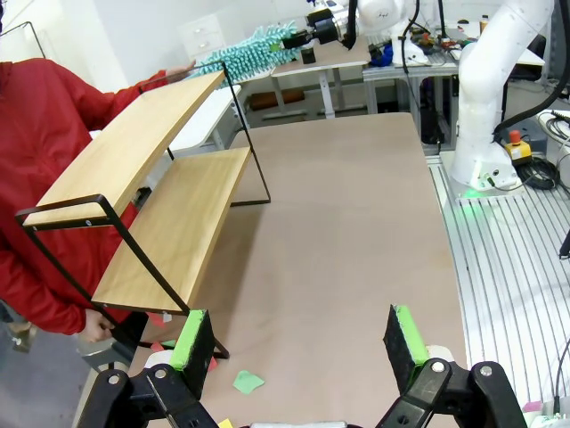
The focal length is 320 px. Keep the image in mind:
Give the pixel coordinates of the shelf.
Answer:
(164,223)

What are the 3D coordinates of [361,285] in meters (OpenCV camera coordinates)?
(0.128, 0.118, 0.564)

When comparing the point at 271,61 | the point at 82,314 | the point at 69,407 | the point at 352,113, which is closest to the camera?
the point at 82,314

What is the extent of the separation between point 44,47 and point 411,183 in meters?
3.459

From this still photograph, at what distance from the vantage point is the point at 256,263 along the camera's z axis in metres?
0.659

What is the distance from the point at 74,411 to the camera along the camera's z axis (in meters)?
1.337

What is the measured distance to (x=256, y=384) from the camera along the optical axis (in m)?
0.469

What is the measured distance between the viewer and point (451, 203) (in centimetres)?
84.3

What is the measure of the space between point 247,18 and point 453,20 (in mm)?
1965

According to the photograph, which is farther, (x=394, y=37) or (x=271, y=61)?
(x=394, y=37)

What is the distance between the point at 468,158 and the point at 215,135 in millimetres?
1047

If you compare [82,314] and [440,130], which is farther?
[440,130]

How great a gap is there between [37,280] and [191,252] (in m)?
0.443

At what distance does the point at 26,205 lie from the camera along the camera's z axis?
0.512 meters

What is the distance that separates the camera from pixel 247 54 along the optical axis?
753mm

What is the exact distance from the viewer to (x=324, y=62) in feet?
5.992

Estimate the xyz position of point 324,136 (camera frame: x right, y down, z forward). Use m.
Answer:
(0.107, -0.252, 0.960)

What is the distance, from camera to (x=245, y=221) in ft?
2.505
